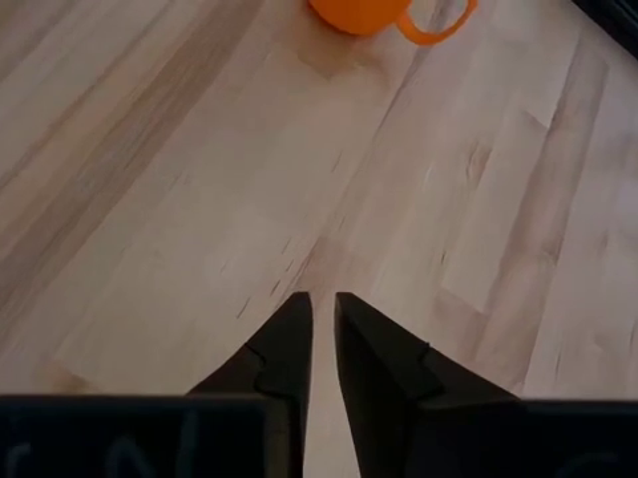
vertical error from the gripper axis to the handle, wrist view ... up: 91 mm
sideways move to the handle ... right: 89 mm
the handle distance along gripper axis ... 262 mm
